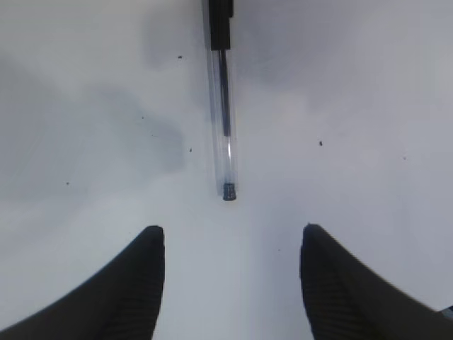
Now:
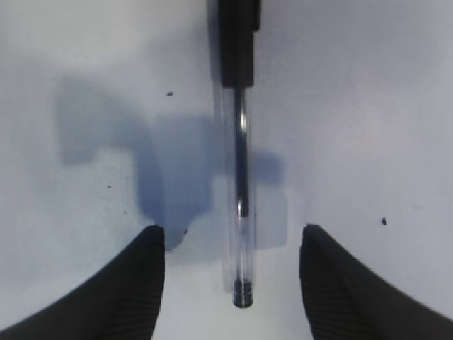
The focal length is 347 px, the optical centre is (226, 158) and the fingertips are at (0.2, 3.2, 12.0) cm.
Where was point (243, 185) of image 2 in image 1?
[226, 113]
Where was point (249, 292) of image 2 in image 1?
[233, 189]
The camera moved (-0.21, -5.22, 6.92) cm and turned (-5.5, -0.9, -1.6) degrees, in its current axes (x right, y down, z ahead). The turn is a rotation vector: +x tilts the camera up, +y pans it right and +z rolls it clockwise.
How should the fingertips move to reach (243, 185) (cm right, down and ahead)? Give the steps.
Match in image 1: (226, 113)
Lens distortion: small
Corrected for the turn = (226, 113) rotated by (5.5, 0.9, 1.6) degrees = (233, 79)
Disparity in y = 79 - 185 = -106 px
Pixels from centre = 79 - 158 = -79 px
Depth = (focal length * move down - pixels from centre * move ahead) / disparity = (347 * (-5.22) - (-79) * 6.92) / (-106) = (-1811.34 - (-546.68)) / (-106) = -1264.66 / (-106) = 11.9 cm
Right of the camera = (x - centre x) * depth / focal length = (243 - 226) * 11.9 / 347 = 0.6 cm
Down from the camera = (y - centre y) * depth / focal length = (185 - 158) * 11.9 / 347 = 0.9 cm
From the fingertips = (right, down, depth) - fingertips = (0.6, 0.9, 11.9) - (0.2, 3.2, 12.0) = (0.4, -2.3, -0.1) cm
Would the fingertips close on that exact spot? no
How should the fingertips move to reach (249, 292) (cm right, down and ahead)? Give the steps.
Match in image 1: (233, 189)
Lens distortion: small
Corrected for the turn = (233, 189) rotated by (5.5, 0.9, 1.6) degrees = (238, 156)
Disparity in y = 156 - 292 = -136 px
Pixels from centre = 156 - 158 = -2 px
Depth = (focal length * move down - pixels from centre * move ahead) / disparity = (347 * (-5.22) - (-2) * 6.92) / (-136) = (-1811.34 - (-13.84)) / (-136) = -1797.5 / (-136) = 13.2 cm
Right of the camera = (x - centre x) * depth / focal length = (249 - 226) * 13.2 / 347 = 0.9 cm
Down from the camera = (y - centre y) * depth / focal length = (292 - 158) * 13.2 / 347 = 5.1 cm
From the fingertips = (right, down, depth) - fingertips = (0.9, 5.1, 13.2) - (0.2, 3.2, 12.0) = (0.7, 1.9, 1.2) cm
Would the fingertips close on that exact spot? no
